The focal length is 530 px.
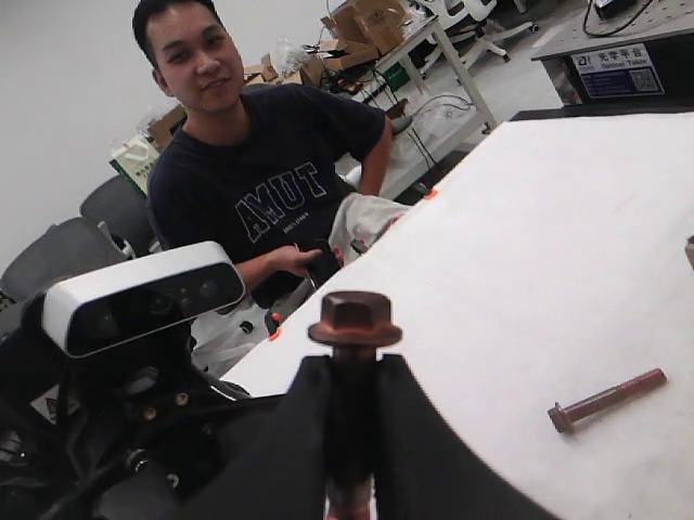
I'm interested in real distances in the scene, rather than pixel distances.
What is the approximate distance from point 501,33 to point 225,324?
94.70 inches

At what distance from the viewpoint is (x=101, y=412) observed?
219mm

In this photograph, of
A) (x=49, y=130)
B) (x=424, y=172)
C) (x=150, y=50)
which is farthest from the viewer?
(x=49, y=130)

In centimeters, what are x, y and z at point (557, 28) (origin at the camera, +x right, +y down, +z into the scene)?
(112.1, -113.5, 293.6)

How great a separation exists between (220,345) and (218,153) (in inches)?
74.61

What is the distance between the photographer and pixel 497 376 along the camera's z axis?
41.0cm

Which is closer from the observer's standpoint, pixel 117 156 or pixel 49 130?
pixel 117 156

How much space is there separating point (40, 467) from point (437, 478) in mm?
230

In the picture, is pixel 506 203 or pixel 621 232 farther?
pixel 506 203

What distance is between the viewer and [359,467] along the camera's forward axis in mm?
102

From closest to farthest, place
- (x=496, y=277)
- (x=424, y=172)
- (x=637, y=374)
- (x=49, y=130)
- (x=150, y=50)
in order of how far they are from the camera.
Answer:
1. (x=637, y=374)
2. (x=496, y=277)
3. (x=150, y=50)
4. (x=424, y=172)
5. (x=49, y=130)

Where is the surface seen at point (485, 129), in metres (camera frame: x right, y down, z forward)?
(0.605, -0.488, 2.442)

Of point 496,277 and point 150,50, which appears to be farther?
point 150,50

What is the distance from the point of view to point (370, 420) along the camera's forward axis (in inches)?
3.92

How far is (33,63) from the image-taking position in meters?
3.21

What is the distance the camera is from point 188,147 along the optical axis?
1102 mm

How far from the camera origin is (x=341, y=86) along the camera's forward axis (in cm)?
219.6

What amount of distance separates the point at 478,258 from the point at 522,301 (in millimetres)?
99

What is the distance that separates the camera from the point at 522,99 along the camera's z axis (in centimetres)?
247.5

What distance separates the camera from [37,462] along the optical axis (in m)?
0.23

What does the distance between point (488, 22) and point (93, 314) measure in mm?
3580

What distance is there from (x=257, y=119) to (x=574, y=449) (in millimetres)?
977

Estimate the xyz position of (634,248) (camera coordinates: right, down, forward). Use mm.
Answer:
(226, 10, 430)
